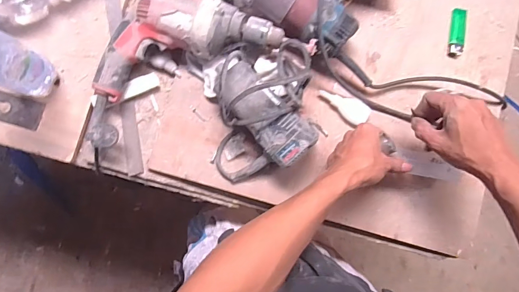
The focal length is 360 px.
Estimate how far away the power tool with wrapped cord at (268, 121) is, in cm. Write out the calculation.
Edge pixels: (236, 48), (252, 177)
Actual size: about 19.1 cm
Size in the image = sqrt((252 - 236)^2 + (177 - 48)^2) = 130 px
Depth = focal length * actual size / size in the image = 360 * 19.1 / 130 = 52.9 cm
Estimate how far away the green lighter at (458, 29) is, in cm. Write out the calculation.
Edge pixels: (459, 8), (455, 57)
Actual size: about 8.5 cm
Size in the image = sqrt((459 - 455)^2 + (57 - 8)^2) = 49 px
Depth = focal length * actual size / size in the image = 360 * 8.5 / 49 = 62.4 cm
